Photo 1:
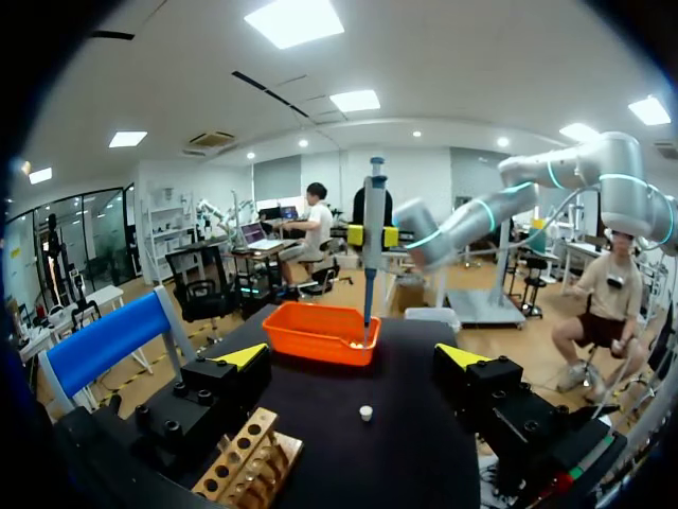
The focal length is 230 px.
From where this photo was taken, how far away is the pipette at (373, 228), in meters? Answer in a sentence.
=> The distance from the camera to the pipette at (373, 228) is 0.3 m.
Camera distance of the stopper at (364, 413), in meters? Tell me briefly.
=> The stopper at (364, 413) is at a depth of 0.3 m.
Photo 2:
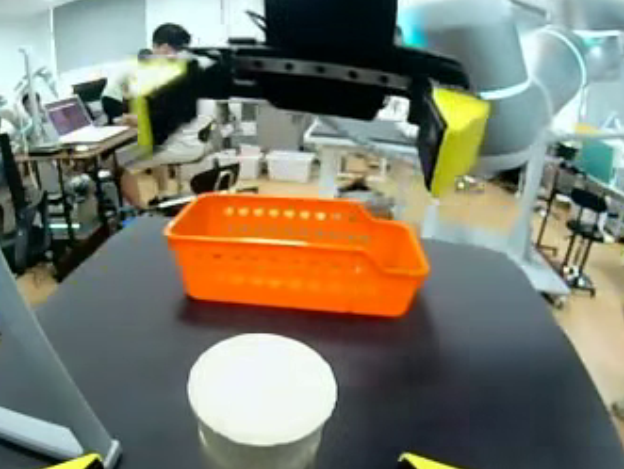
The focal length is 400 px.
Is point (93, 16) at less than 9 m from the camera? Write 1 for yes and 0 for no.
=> 1
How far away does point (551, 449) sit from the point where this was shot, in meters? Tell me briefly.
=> The distance between the lens and point (551, 449) is 0.3 m.
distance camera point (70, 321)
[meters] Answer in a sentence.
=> From the viewpoint of this photo, point (70, 321) is 0.4 m away.
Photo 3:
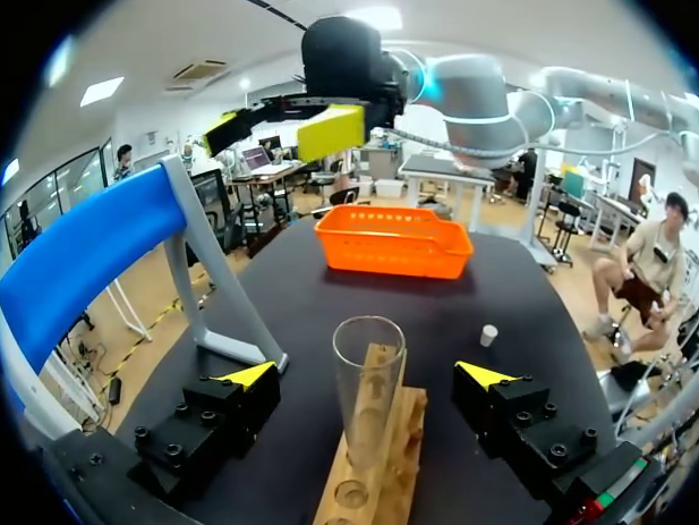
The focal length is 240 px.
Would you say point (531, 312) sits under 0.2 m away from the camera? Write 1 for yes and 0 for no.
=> 0
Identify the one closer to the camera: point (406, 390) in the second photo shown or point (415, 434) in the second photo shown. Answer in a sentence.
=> For point (406, 390) in the second photo shown versus point (415, 434) in the second photo shown, closer to the camera is point (415, 434) in the second photo shown.
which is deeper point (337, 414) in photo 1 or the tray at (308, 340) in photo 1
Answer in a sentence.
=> Checking point (337, 414) in photo 1 against the tray at (308, 340) in photo 1, the farther from the camera turns out to be the tray at (308, 340) in photo 1.
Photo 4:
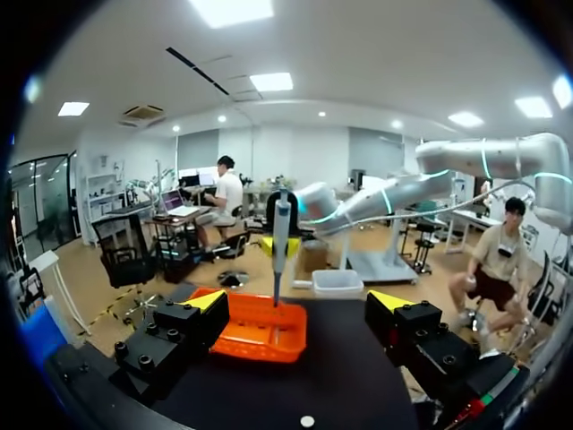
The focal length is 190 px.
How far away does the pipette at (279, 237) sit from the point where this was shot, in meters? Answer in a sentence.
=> The distance between the lens and the pipette at (279, 237) is 0.3 m.
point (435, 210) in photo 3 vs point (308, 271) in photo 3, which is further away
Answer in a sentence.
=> Between point (435, 210) in photo 3 and point (308, 271) in photo 3, the object deeper in the scene is point (435, 210) in photo 3.
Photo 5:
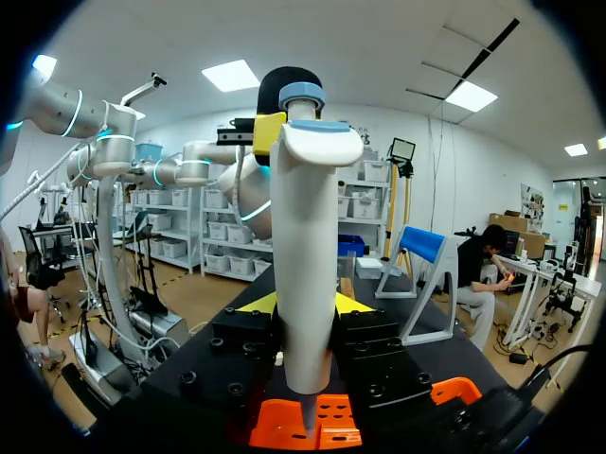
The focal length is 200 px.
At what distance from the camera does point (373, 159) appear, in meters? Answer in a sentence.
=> As far as I can tell, point (373, 159) is 2.6 m from the camera.
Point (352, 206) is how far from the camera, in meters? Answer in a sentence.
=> Relative to the camera, point (352, 206) sits at a depth of 2.2 m.
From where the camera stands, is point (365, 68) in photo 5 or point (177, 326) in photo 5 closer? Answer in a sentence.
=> From the camera's viewpoint, the closer of point (365, 68) in photo 5 and point (177, 326) in photo 5 is point (177, 326) in photo 5.
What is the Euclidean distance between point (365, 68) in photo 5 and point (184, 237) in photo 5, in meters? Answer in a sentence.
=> The vector from point (365, 68) in photo 5 to point (184, 237) in photo 5 has a length of 3.2 m.
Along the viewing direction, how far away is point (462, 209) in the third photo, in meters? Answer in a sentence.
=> Looking through the camera, point (462, 209) in the third photo is about 3.1 m away.
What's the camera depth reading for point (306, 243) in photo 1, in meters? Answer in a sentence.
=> From where the picture was taken, point (306, 243) in photo 1 is about 2.6 m away.
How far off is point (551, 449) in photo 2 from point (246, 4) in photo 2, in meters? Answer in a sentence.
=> The segment joining point (246, 4) in photo 2 and point (551, 449) in photo 2 has a length of 5.3 m.
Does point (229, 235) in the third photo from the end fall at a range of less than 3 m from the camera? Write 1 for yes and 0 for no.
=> 1
